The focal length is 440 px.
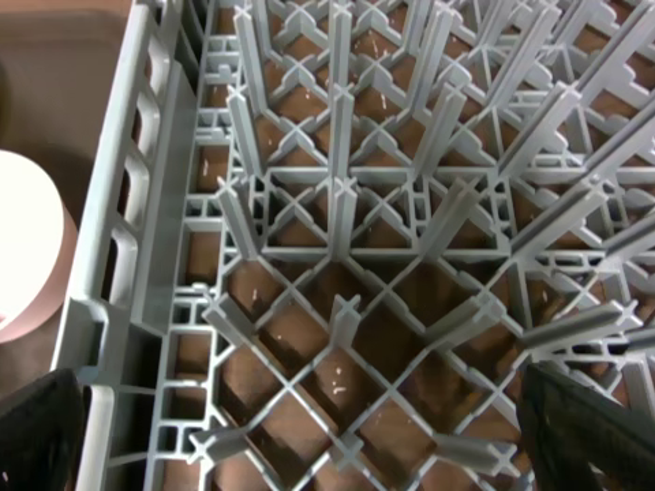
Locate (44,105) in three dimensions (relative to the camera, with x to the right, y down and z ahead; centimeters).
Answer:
(-21.4, -10.6, 31.5)

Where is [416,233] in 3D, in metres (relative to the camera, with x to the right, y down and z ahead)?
(0.055, -0.007, 0.280)

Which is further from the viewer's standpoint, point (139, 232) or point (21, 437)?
point (139, 232)

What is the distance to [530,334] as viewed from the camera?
248 mm

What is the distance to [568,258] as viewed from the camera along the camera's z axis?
27.1 centimetres

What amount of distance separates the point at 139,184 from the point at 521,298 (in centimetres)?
22.2

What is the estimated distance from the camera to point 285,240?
277 millimetres

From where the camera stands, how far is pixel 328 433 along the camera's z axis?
237mm

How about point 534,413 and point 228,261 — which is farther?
point 228,261

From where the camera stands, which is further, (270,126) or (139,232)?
(270,126)

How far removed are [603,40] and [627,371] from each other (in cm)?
24.1

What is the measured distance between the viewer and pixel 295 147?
0.300 meters

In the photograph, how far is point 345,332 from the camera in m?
0.209

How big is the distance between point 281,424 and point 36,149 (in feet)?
0.843

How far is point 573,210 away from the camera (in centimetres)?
21.1

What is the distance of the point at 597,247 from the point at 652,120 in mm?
74

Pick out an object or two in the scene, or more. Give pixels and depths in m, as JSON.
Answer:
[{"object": "grey dishwasher rack", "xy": [336, 205], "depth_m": 0.206}]

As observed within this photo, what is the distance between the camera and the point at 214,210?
0.283 meters
